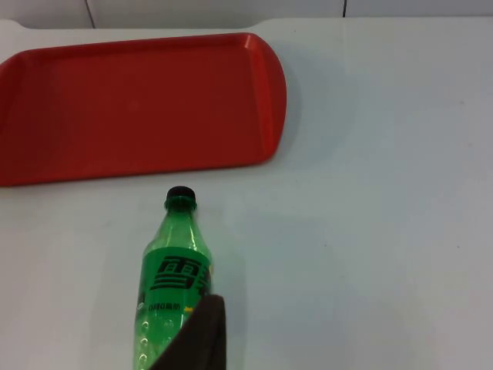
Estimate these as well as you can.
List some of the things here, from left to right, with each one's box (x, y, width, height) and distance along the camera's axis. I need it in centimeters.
- red tray: [0, 33, 287, 153], 60.0 cm
- green plastic bottle: [133, 187, 79, 183], 37.8 cm

